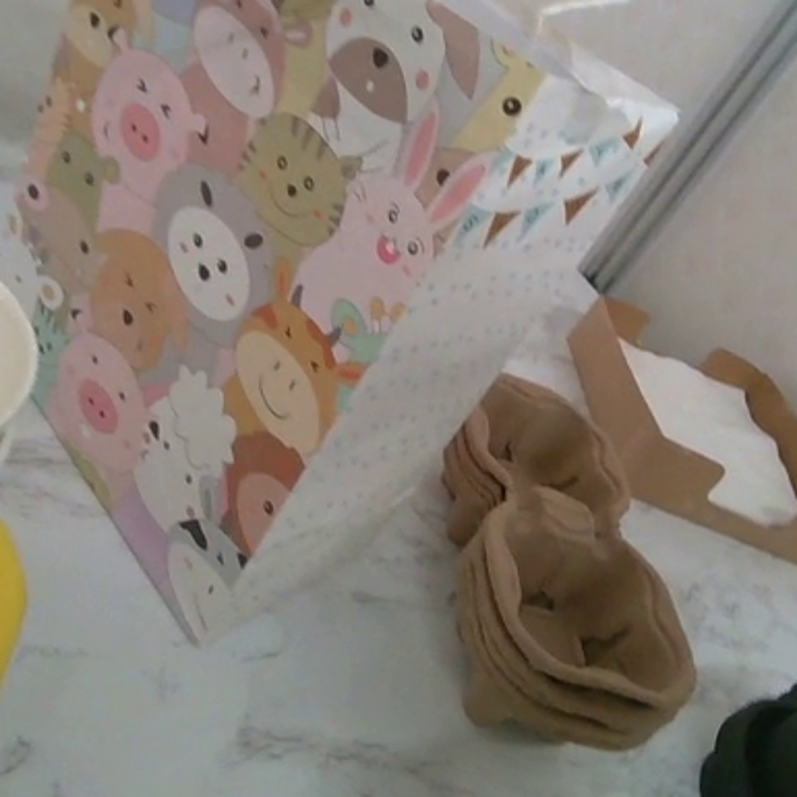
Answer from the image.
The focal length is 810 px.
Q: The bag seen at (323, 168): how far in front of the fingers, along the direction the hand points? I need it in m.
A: 0.189 m
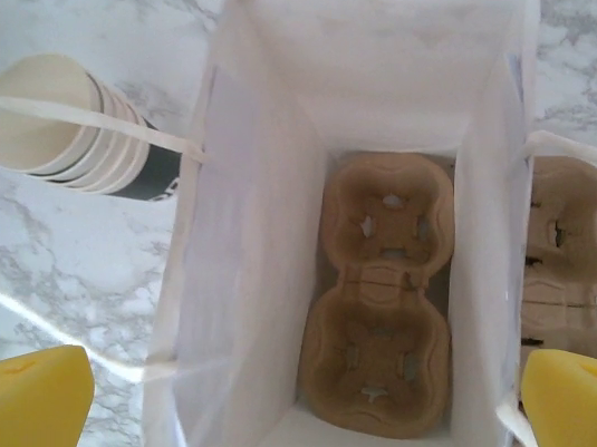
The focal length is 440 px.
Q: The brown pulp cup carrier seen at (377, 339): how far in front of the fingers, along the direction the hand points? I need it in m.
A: 0.207 m
